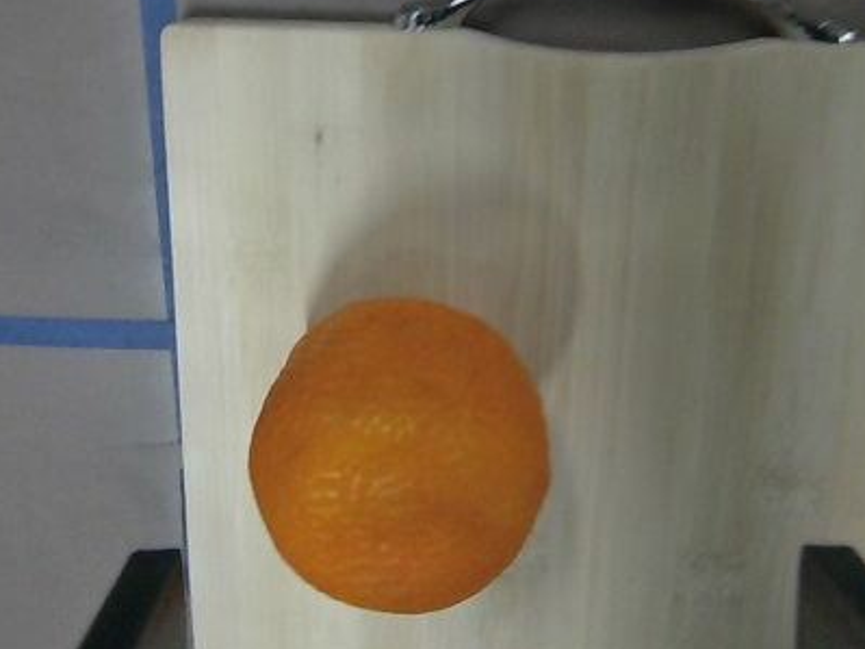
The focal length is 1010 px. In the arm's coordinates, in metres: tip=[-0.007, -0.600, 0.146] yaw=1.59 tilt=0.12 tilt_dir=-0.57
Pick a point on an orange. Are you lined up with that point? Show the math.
Orange: pixel (399, 452)
Where the gripper would land: (481, 397)
Error right in the picture ≈ -0.018 m
Error up in the picture ≈ -0.009 m
Picture right, in the arm's axes = (cos(yaw), sin(yaw)) = (cos(1.59), sin(1.59)) = (-0.019, 1.000)
Picture up, in the arm's axes = (-sin(yaw), cos(yaw)) = (-1.000, -0.019)
Move = error right × picture right + error up × picture up = -0.018 × (-0.019, 1.000) + (-0.009) × (-1.000, -0.019) = (0.009, -0.018) m
New position = tip + move = (-0.007, -0.600) + (0.009, -0.018) = (0.002, -0.618) m
Distance to move = √(0.009² + (-0.018)²) = 0.02012 m
Lined up (within 0.02 m)? 0.02012 ≥ 0.02, so no
